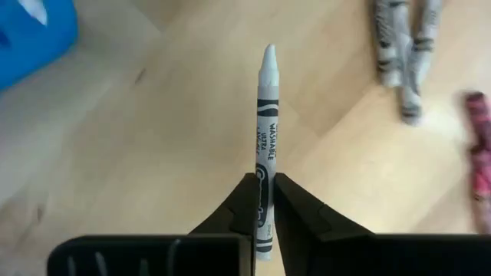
how big is the grey crayon @ (268, 89) lengthwise
(Unit: mm) Number only. 85
Depth to the grey crayon @ (268, 89), please. (Unit: mm) Number only. 91
